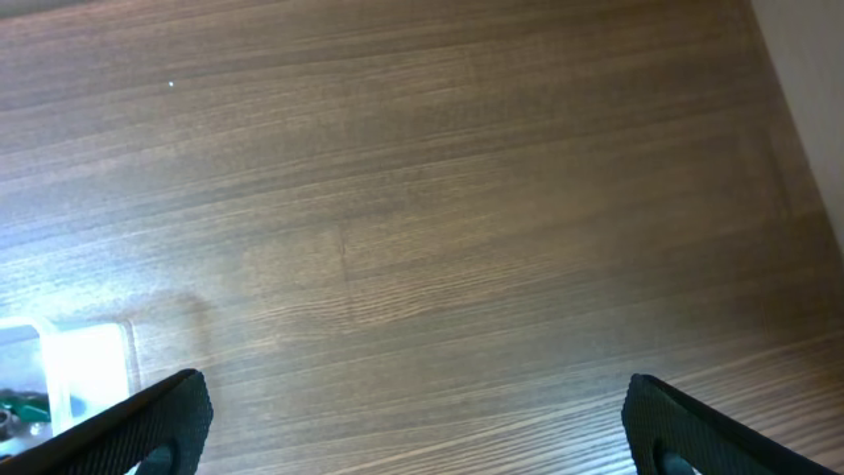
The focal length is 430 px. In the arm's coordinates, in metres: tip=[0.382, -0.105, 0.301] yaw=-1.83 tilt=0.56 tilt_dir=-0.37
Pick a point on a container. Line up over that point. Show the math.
Container: at (79, 359)
Where the gripper would land: (396, 316)
Offset right in the image ≈ -0.291 m
Offset up in the image ≈ -0.043 m
Image right, in the arm's axes = (cos(yaw), sin(yaw)) = (cos(-1.83), sin(-1.83)) = (-0.256, -0.967)
Image up, in the arm's axes = (-sin(yaw), cos(yaw)) = (0.967, -0.256)
Move = offset right × image right + offset up × image up = -0.291 × (-0.256, -0.967) + (-0.043) × (0.967, -0.256) = (0.033, 0.292) m
Target = tip + move = (0.382, -0.105) + (0.033, 0.292) = (0.415, 0.187) m
Distance to move = √(0.033² + 0.292²) = 0.294 m
Lined up to begin with (within 0.02 m)? 0.294 ≥ 0.02, so no
